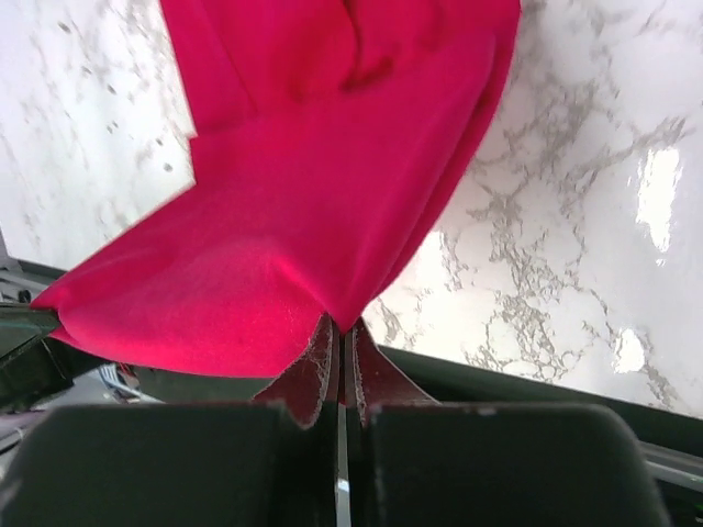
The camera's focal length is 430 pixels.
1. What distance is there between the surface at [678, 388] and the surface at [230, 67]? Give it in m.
0.374 m.
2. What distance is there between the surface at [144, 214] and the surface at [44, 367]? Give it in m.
0.199 m.
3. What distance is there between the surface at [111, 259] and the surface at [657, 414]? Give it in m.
0.358 m.
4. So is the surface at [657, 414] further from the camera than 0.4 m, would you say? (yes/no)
No.
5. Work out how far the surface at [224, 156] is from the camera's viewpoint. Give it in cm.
34.8 cm.
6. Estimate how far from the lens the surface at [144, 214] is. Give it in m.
0.460 m.
